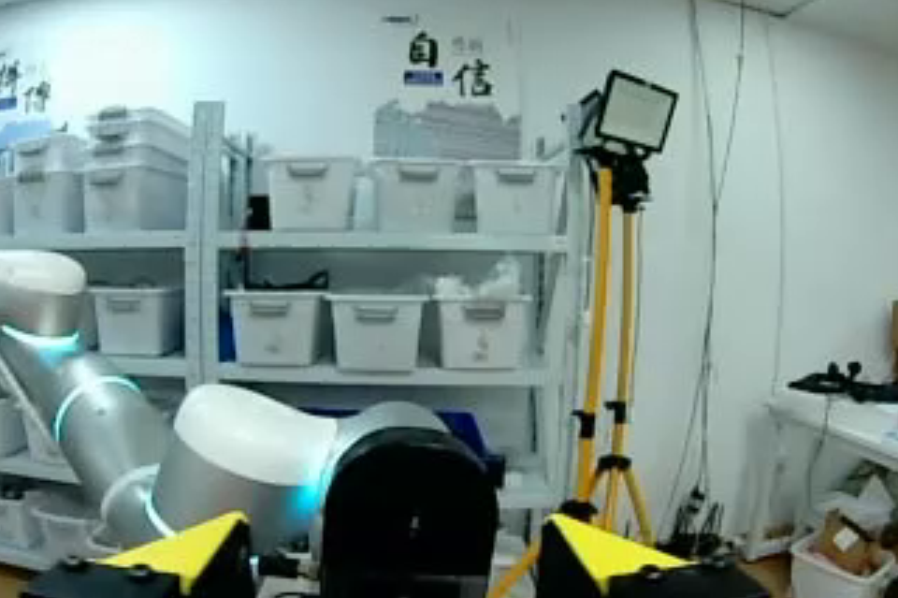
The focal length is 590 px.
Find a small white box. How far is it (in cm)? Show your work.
Position in the image: (377, 327)
Edge pixels: (336, 330), (420, 334)
Size in pixels = sqrt((420 - 336)^2 + (334 - 330)^2) = 84 px
Physical size ≈ 24.8 cm
Depth = focal length * physical size / size in pixels = 590 * 24.8 / 84 = 174.2 cm
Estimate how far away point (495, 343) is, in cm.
177.7
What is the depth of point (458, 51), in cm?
229.9
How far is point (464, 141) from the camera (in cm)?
230.3
